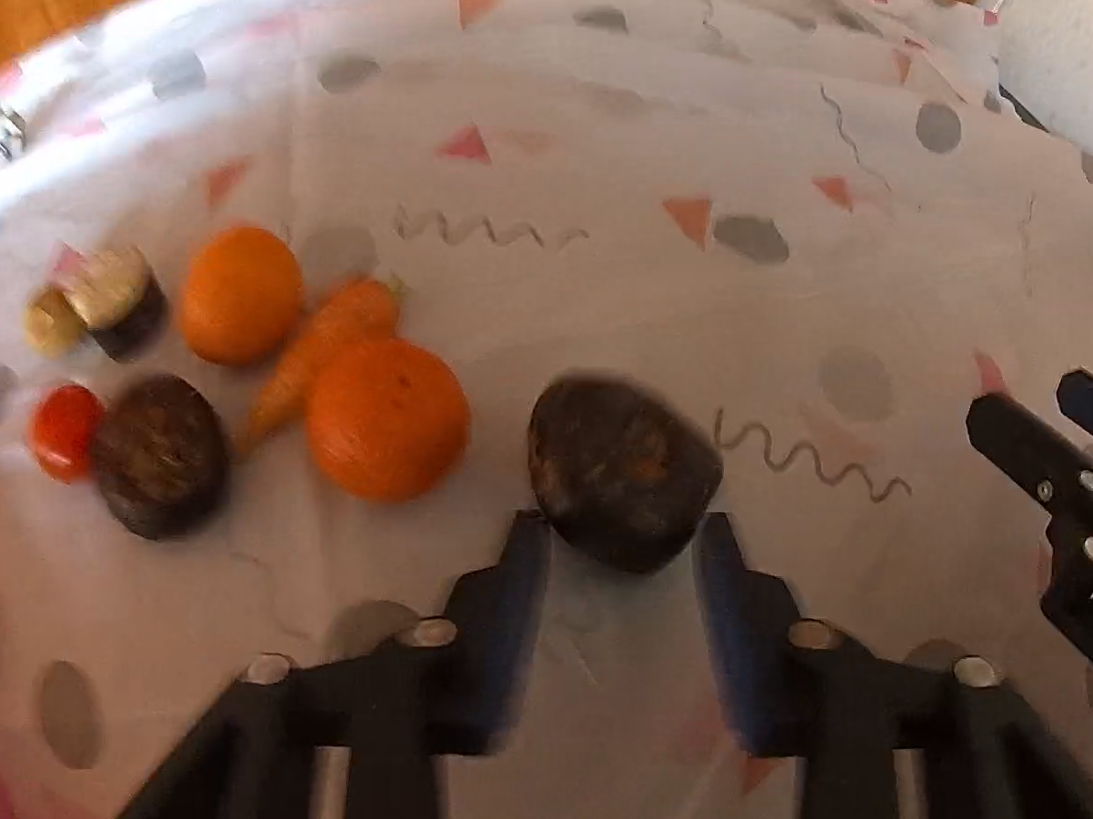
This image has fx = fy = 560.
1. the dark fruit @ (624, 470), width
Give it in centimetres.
4.2
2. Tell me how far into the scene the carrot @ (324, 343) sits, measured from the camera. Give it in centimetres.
13.2
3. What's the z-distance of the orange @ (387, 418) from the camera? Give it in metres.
0.110
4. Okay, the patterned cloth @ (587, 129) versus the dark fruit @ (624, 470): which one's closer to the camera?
dark fruit
